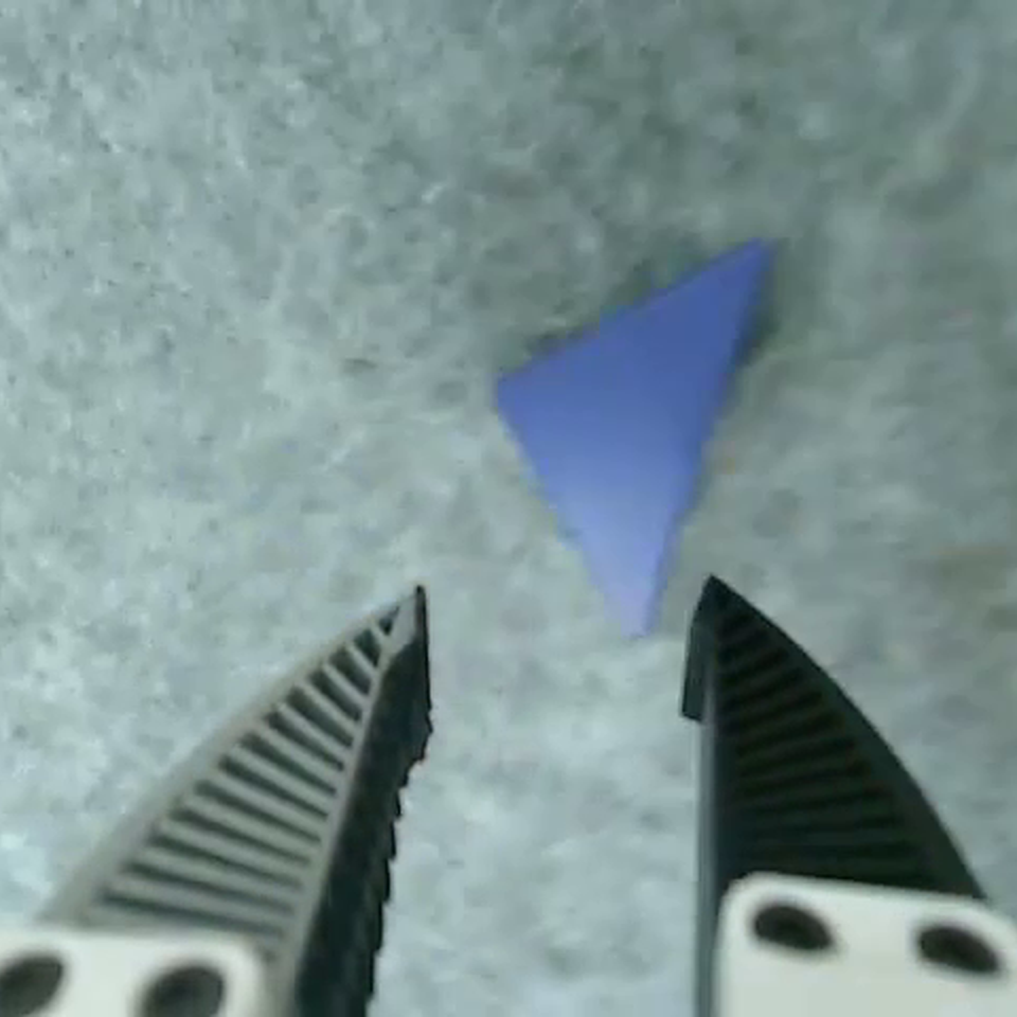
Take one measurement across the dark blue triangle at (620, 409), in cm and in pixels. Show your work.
True size ~ 3.1 cm
Edges: (512, 371), (708, 441)
Size in pixels = sqrt((708 - 512)**2 + (441 - 371)**2) = 208 px
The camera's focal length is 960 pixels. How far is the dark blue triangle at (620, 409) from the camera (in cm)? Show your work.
Distance = focal length * true size / size in pixels = 960 * 3.1 / 208 = 14.3 cm
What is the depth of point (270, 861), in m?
0.083
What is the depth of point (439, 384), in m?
0.152
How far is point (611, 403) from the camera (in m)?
0.144
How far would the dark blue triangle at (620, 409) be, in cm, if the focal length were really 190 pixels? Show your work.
Distance = focal length * true size / size in pixels = 190 * 3.1 / 208 = 2.8 cm
